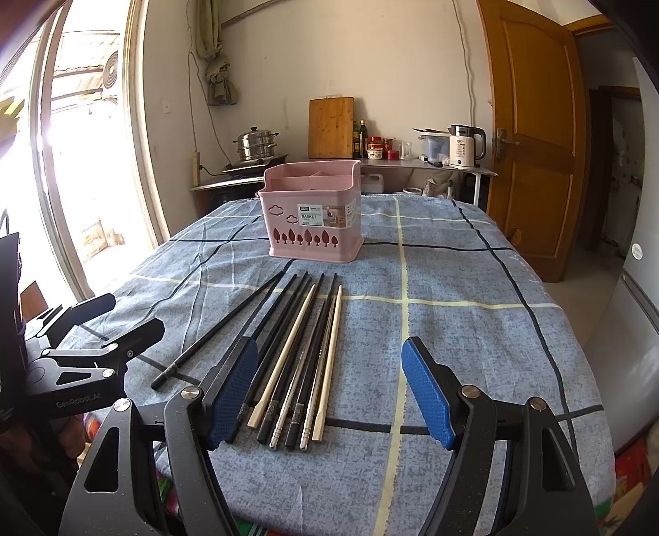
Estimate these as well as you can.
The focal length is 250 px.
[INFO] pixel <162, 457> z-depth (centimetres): 12.9
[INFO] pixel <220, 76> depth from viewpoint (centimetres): 129.4
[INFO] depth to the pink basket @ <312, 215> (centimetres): 35.5
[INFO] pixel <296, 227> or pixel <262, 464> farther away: pixel <296, 227>
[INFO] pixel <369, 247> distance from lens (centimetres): 41.1
